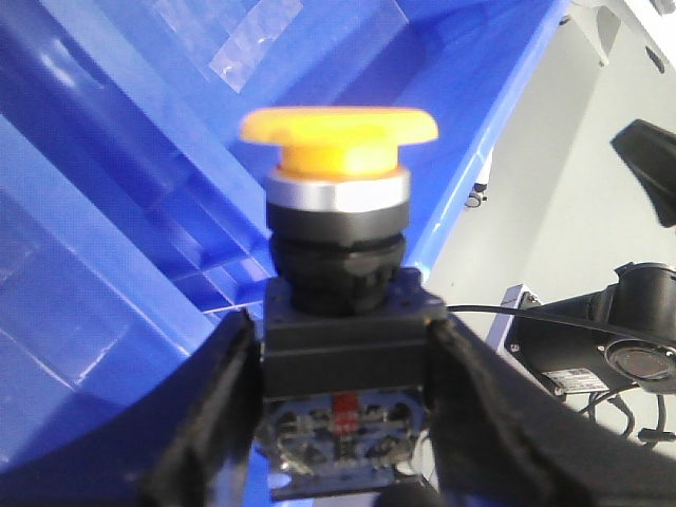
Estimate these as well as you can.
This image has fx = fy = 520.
Which is nearest the camera out of the surface at (206, 491) and the surface at (630, 330)? -> surface at (206, 491)
Estimate the real-world distance between the surface at (327, 305) and the surface at (630, 330). Measure in cm. -> 41.6
What is the distance between the camera and the surface at (354, 425)? Measure in cm. -> 11.1
What's the distance from my viewpoint to the surface at (68, 26)? Measure in cm. -> 17.3
is the surface at (327, 305) nearer to camera compared to the surface at (499, 408)
(yes/no) -> No
Less than 20 cm between the lens and the surface at (255, 391)? (yes/no) -> Yes
Straight-line distance, the surface at (255, 391) to the surface at (206, 491)? Measure in cm. -> 3.1
Roughly how far is the surface at (354, 425) from the surface at (499, 408) in the actual scene? Measure in cm. -> 4.1
